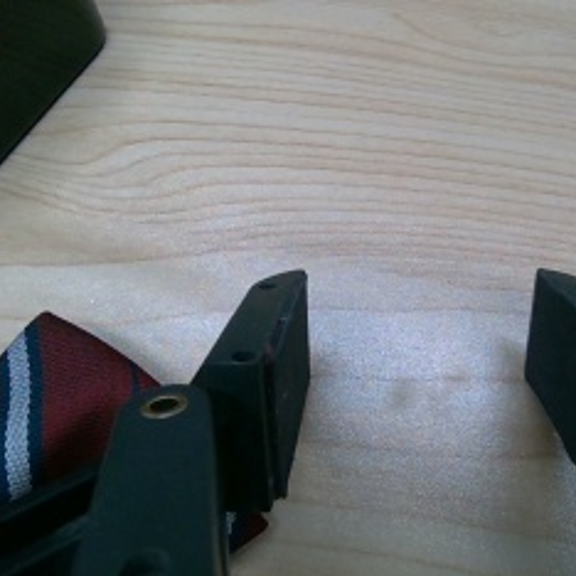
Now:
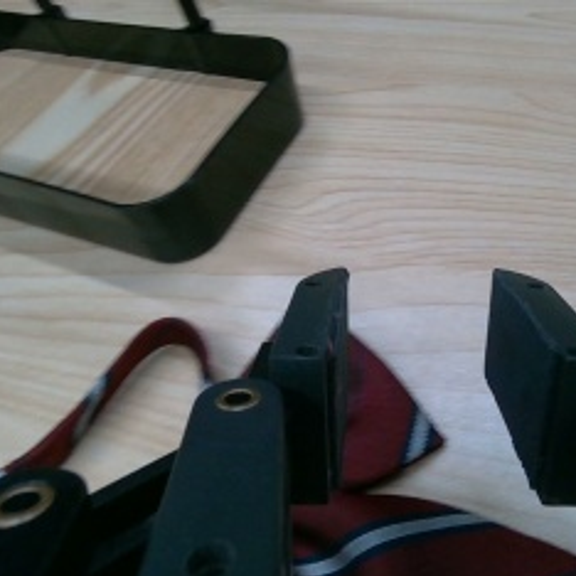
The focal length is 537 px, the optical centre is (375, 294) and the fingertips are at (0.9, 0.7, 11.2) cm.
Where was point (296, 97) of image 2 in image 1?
[95, 6]
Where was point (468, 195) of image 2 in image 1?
[323, 150]
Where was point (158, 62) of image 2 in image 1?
out of view
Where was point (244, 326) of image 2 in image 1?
out of view
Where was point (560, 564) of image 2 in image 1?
out of view
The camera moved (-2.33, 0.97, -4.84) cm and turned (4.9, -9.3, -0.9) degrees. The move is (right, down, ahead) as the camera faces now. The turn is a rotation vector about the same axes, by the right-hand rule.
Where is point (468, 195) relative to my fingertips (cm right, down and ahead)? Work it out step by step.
Match in image 1: (323, 150)
Lens distortion: small
Corrected for the turn = (323, 150) rotated by (-4.9, 9.3, 0.9) degrees = (412, 198)
Disparity in x = 412 - 468 = -56 px
Pixels from centre = 412 - 375 = 37 px
Depth = (focal length * move right - pixels from centre * move ahead) / disparity = (537 * (-2.33) - 37 * (-4.84)) / (-56) = (-1251.21 - (-179.08)) / (-56) = -1072.13 / (-56) = 19.1 cm
Right of the camera = (x - centre x) * depth / focal length = (468 - 375) * 19.1 / 537 = 3.3 cm
Down from the camera = (y - centre y) * depth / focal length = (195 - 294) * 19.1 / 537 = -3.5 cm
Offset = (right, down, depth) - fingertips = (3.3, -3.5, 19.1) - (0.9, 0.7, 11.2) = (2.4, -4.2, 7.9) cm
Would the fingertips close on that exact spot? no
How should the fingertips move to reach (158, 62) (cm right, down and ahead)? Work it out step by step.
Match in image 1: out of view, so can't triangulate
Estimated depth: about 25.1 cm
Right of the camera: about -10.2 cm
Down from the camera: about -11.0 cm
Offset = (right, down, depth) - fingertips = (-10.2, -11.0, 25.1) - (0.9, 0.7, 11.2) = (-11.1, -11.7, 13.9) cm
Would the fingertips close on that exact spot? no
